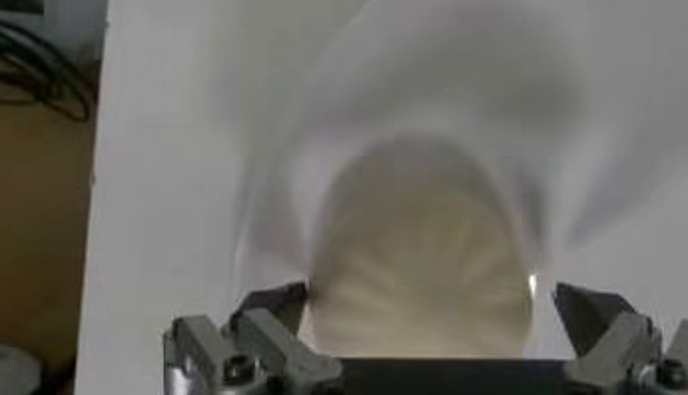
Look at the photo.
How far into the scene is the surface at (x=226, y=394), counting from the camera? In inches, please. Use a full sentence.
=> The distance between the lens and the surface at (x=226, y=394) is 5.8 in.
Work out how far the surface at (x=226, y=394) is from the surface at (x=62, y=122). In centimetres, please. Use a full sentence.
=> The 3D distance between the surface at (x=226, y=394) and the surface at (x=62, y=122) comes to 98.5 cm.
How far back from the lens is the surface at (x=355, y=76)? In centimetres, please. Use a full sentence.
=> The surface at (x=355, y=76) lies at roughly 23.9 cm from the camera.
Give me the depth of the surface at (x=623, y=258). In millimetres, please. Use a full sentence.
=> In this image, the depth of the surface at (x=623, y=258) is roughly 254 mm.
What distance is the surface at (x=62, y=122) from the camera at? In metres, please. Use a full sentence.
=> The surface at (x=62, y=122) is at a depth of 1.034 m.
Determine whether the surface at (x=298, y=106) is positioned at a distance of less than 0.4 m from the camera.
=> yes
